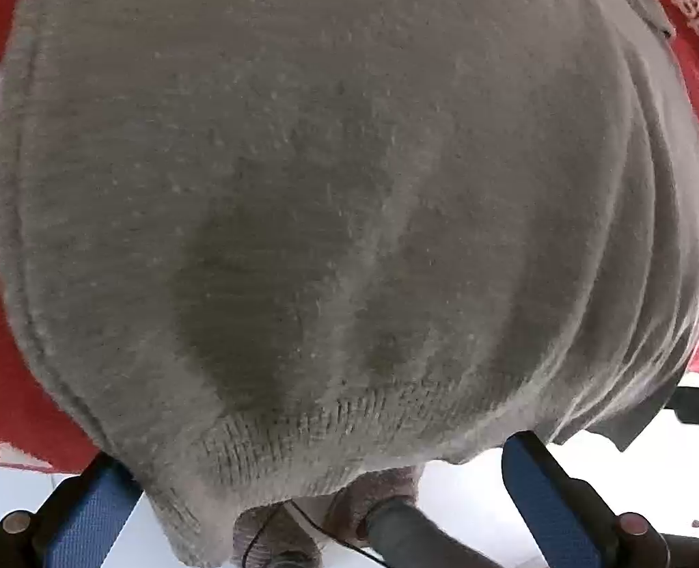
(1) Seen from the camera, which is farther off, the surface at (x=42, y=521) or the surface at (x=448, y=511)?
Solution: The surface at (x=448, y=511)
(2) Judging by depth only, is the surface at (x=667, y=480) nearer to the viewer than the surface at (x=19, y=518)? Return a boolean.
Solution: False
